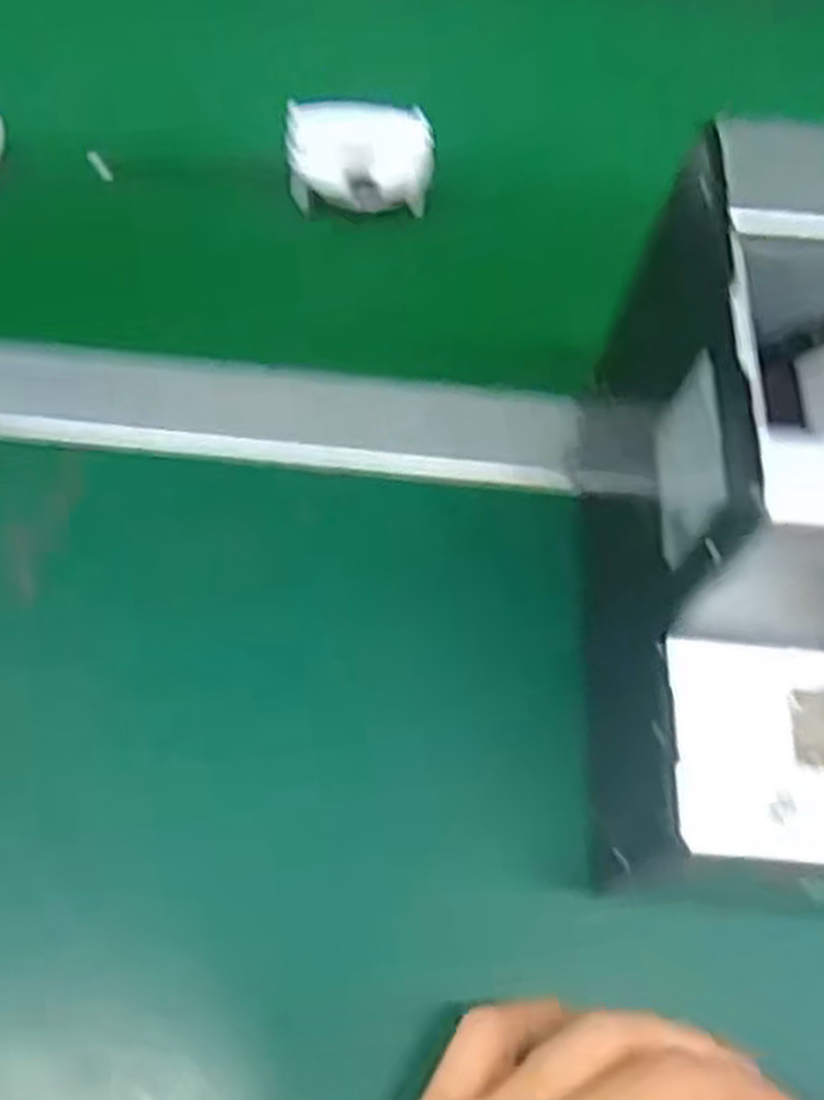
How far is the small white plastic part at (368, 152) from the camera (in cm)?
46.0
